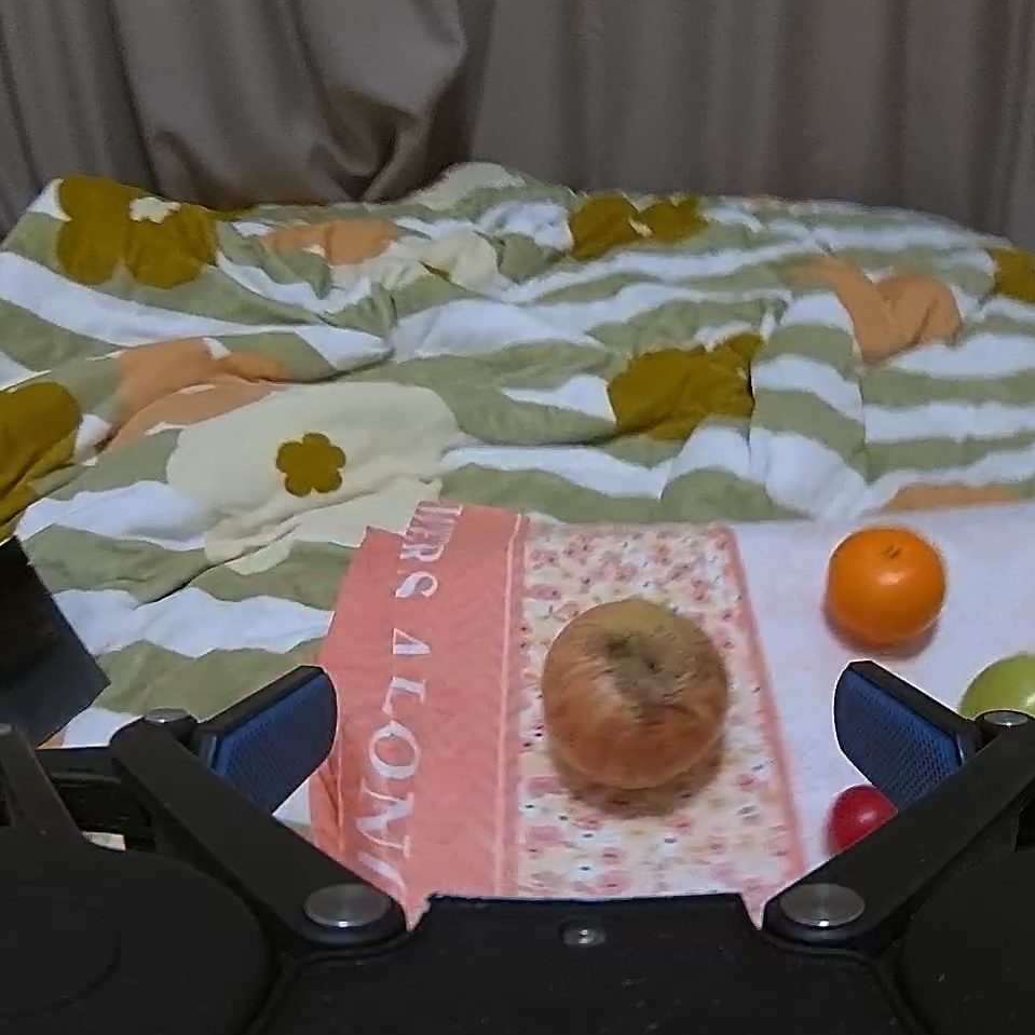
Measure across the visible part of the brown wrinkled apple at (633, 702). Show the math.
Actual size: about 6.8 cm
Opposite edges: (542, 706), (729, 698)
Size in pixels = sqrt((729 - 542)^2 + (706 - 698)^2) = 187 px
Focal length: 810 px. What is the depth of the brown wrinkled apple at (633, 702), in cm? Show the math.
Depth = focal length * actual size / size in pixels = 810 * 6.8 / 187 = 29.5 cm
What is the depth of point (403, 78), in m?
1.119
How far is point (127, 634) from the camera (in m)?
0.595
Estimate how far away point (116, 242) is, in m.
0.878
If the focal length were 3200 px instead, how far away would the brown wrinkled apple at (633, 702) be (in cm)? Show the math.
Depth = focal length * actual size / size in pixels = 3200 * 6.8 / 187 = 116.4 cm
